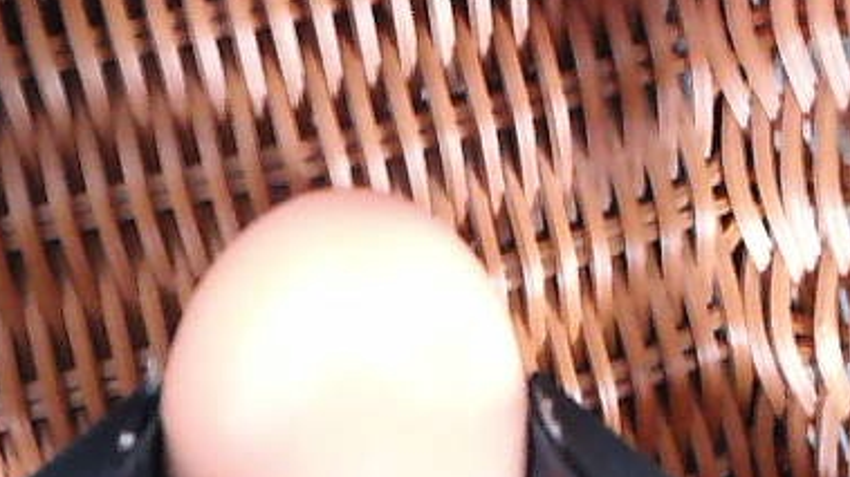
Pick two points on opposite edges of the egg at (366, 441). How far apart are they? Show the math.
True span: about 3.9 cm
Endpoints: (164, 441), (525, 441)
Span in the image = 525 - 164 = 361 px
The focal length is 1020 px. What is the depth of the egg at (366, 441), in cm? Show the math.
Depth = focal length * true span / span in the image = 1020 * 3.9 / 361 = 11.0 cm
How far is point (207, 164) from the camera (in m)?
0.14
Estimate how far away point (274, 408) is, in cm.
10.3
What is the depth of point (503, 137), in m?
0.14
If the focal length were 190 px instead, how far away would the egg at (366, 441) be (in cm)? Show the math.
Depth = focal length * true span / span in the image = 190 * 3.9 / 361 = 2.1 cm
